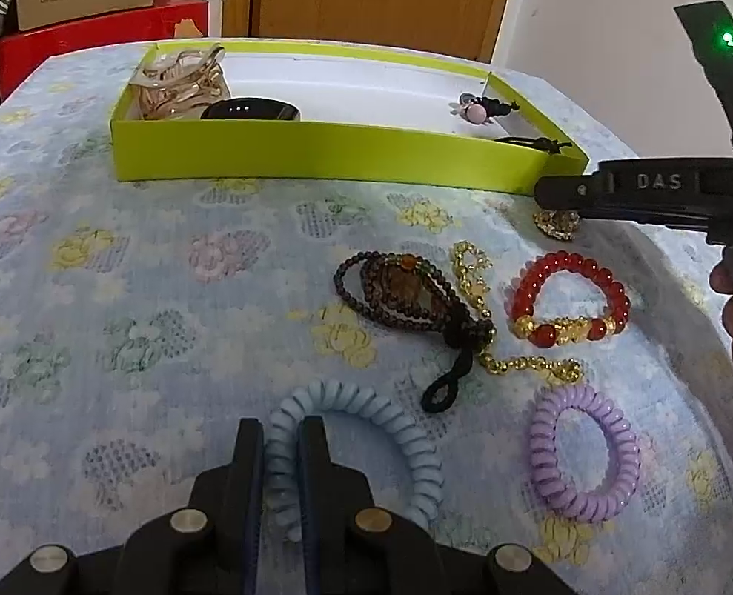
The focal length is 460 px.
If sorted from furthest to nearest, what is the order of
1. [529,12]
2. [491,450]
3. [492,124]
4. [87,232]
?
[529,12] > [492,124] > [87,232] > [491,450]

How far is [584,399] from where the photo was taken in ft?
0.521

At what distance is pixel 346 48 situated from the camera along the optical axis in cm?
32.0

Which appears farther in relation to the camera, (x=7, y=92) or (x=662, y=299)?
(x=7, y=92)

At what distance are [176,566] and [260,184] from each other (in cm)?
18.8

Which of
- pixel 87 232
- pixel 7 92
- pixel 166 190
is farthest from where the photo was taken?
pixel 7 92

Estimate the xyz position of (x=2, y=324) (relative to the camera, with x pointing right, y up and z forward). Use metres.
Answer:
(-0.132, -0.009, 0.128)

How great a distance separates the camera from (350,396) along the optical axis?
140mm

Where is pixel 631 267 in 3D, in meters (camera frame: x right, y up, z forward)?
(0.164, 0.019, 0.245)

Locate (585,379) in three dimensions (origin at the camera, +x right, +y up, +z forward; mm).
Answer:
(93, -33, 173)

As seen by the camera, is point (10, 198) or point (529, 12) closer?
point (10, 198)

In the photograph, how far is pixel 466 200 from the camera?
0.246 m

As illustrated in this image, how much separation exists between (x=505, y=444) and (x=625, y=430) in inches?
2.14

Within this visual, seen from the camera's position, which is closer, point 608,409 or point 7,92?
point 608,409

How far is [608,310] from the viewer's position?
21.0 cm

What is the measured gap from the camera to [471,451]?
0.139 meters

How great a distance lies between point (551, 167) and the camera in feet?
0.839

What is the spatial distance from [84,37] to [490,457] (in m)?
0.815

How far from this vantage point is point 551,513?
12.9cm

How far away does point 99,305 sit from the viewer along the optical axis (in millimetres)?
145

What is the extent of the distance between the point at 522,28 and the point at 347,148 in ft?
4.821

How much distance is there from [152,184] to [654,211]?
24.0cm

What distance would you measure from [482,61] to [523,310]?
1.446m
